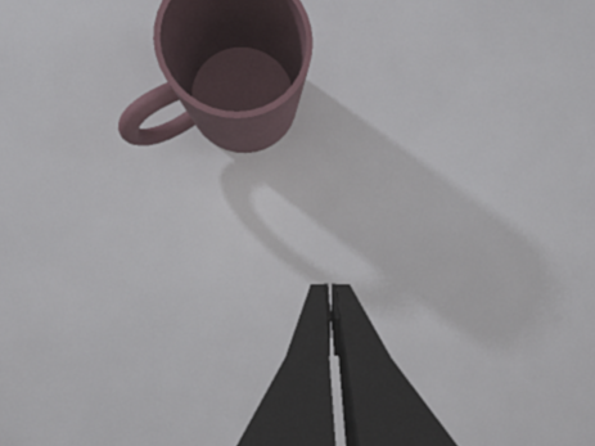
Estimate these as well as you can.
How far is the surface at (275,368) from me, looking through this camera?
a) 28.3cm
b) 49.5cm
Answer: a) 28.3cm
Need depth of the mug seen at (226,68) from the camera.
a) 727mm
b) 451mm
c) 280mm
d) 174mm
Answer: c) 280mm
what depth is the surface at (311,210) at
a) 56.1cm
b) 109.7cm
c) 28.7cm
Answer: c) 28.7cm
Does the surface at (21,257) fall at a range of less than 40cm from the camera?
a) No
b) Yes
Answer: b) Yes
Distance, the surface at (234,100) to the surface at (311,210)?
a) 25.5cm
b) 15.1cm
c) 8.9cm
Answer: c) 8.9cm
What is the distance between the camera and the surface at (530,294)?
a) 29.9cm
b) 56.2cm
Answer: a) 29.9cm
